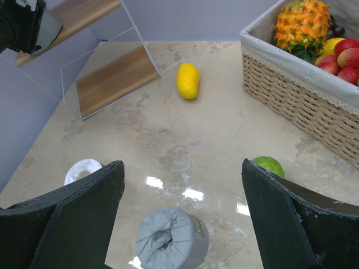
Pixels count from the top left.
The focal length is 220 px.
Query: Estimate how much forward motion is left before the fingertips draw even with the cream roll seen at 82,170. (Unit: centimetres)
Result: 17.8
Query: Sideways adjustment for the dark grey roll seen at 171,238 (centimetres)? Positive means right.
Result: -2.0
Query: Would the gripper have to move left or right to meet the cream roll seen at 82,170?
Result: left
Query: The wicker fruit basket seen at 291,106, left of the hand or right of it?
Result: right
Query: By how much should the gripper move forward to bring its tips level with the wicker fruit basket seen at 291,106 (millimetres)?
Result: 271
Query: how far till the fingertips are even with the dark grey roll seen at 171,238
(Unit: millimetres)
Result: 27
